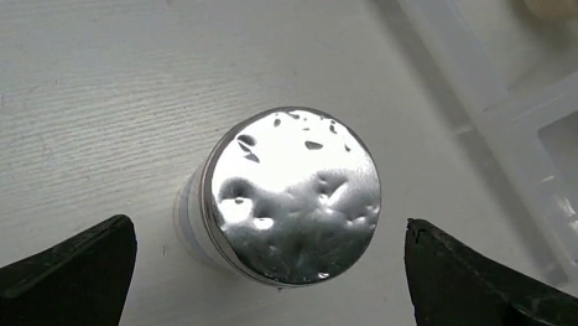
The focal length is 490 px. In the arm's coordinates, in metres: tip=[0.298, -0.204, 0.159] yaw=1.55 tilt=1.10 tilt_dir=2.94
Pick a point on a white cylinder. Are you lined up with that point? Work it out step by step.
White cylinder: pixel (293, 195)
Going straight down, the gripper lands at: (267, 228)
Offset right in the picture: about 0.008 m
Offset up in the picture: about 0.010 m
Picture right, in the arm's axes = (cos(yaw), sin(yaw)) = (cos(1.55), sin(1.55)) = (0.021, 1.000)
Picture up, in the arm's axes = (-sin(yaw), cos(yaw)) = (-1.000, 0.021)
Move = offset right * picture right + offset up * picture up = 0.008 * (0.021, 1.000) + 0.010 * (-1.000, 0.021) = (-0.010, 0.008) m
Target = tip + move = (0.298, -0.204) + (-0.010, 0.008) = (0.288, -0.196) m
Distance to move = sqrt((-0.010)^2 + 0.008^2) = 0.013 m
Lined up (within 0.02 m)? 0.013 < 0.02, so yes
